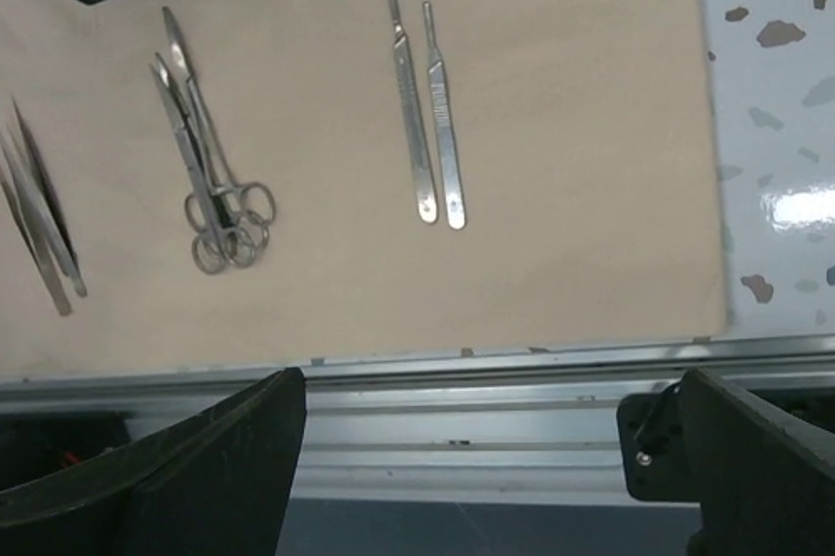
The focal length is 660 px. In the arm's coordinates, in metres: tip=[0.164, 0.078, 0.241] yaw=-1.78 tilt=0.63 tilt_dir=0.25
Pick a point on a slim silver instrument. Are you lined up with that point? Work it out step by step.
Slim silver instrument: at (438, 72)
Going straight down, the gripper lands at: (624, 209)
Offset right in the picture ≈ -0.105 m
Offset up in the picture ≈ 0.071 m
Picture right, in the arm's axes = (cos(yaw), sin(yaw)) = (cos(-1.78), sin(-1.78)) = (-0.208, -0.978)
Picture up, in the arm's axes = (-sin(yaw), cos(yaw)) = (0.978, -0.208)
Move = offset right × picture right + offset up × picture up = -0.105 × (-0.208, -0.978) + 0.071 × (0.978, -0.208) = (0.091, 0.088) m
Target = tip + move = (0.164, 0.078) + (0.091, 0.088) = (0.255, 0.166) m
Length of the move = √(0.091² + 0.088²) = 0.127 m
Lined up (within 0.02 m)? 0.127 ≥ 0.02, so no
